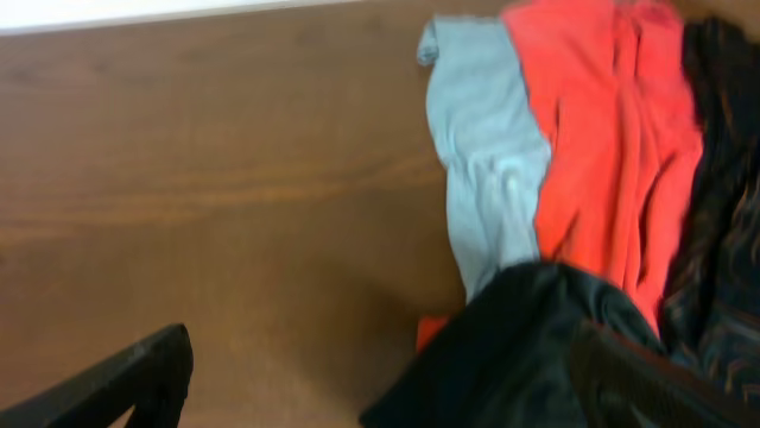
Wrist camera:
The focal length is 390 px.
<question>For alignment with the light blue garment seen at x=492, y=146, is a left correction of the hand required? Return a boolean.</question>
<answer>False</answer>
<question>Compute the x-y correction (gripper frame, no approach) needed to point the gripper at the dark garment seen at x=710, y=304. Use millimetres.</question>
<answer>It's 220 mm to the right and 89 mm down in the gripper's frame.</answer>
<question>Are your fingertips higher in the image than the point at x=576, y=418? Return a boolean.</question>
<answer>True.</answer>
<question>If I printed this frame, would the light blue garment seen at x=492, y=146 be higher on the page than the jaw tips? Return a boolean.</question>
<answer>True.</answer>
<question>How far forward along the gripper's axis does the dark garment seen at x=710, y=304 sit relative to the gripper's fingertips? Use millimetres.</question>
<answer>134 mm more.</answer>
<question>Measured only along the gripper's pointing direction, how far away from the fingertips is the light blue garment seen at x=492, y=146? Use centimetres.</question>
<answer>27.0 cm from the fingertips.</answer>
